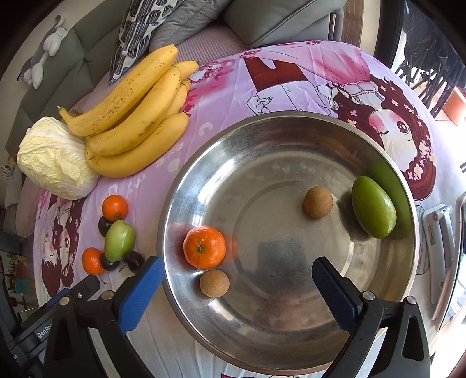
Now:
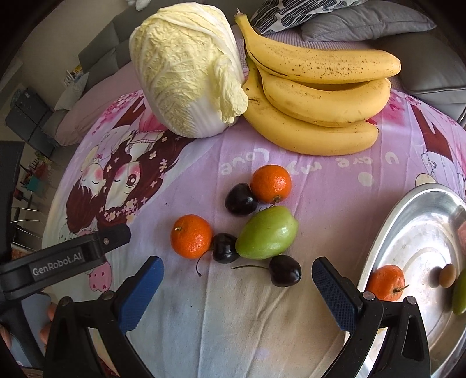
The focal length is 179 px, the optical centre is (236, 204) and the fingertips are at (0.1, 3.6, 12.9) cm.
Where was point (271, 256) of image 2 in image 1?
[121, 256]
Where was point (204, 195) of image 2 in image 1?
[95, 232]
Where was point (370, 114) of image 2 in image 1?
[155, 115]
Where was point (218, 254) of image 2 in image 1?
[104, 265]
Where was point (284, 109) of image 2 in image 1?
[105, 155]
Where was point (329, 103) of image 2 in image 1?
[121, 133]
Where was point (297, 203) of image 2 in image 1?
[134, 211]
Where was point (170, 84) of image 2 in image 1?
[45, 180]
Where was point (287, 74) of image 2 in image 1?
[93, 133]
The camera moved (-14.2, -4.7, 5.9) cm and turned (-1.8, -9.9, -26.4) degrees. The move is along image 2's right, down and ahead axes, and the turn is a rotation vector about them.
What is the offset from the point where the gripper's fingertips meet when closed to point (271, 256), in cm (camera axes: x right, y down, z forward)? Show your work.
Same point in image 1: (121, 256)
Lens distortion: too large to triangulate
Depth: about 13.7 cm
Right of the camera: about 2.8 cm
Down from the camera: about 4.2 cm
Offset = (right, down, depth) - fingertips = (2.8, 4.2, 13.7) - (0.1, 3.6, 12.9) = (2.7, 0.6, 0.8) cm
Between the fingers? maybe
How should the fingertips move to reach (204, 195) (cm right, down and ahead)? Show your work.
Same point in image 1: (95, 232)
Lens distortion: too large to triangulate
Depth: about 18.9 cm
Right of the camera = (x - centre x) * depth / focal length = (204 - 236) * 18.9 / 179 = -3.4 cm
Down from the camera = (y - centre y) * depth / focal length = (195 - 204) * 18.9 / 179 = -1.0 cm
Offset = (right, down, depth) - fingertips = (-3.4, -1.0, 18.9) - (0.1, 3.6, 12.9) = (-3.5, -4.6, 6.0) cm
Between the fingers? no
